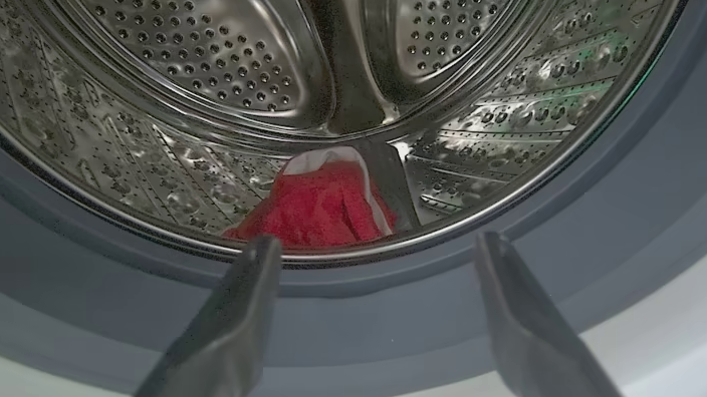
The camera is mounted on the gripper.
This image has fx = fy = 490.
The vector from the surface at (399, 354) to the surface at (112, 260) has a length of 5.4 in.
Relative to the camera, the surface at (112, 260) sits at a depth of 9.2 in.
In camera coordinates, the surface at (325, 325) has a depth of 9.7 in.
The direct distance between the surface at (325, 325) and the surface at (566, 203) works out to 5.3 in.
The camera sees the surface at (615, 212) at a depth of 8.6 in.
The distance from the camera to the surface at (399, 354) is 8.9 in.
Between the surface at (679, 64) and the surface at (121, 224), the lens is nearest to the surface at (679, 64).
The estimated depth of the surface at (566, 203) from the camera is 9.6 in.
